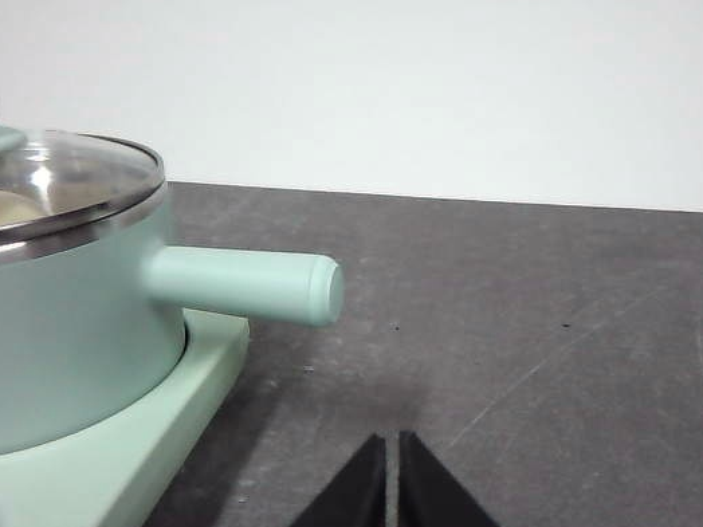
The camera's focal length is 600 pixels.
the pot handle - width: 0.029 m.
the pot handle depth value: 0.249 m.
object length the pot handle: 0.085 m.
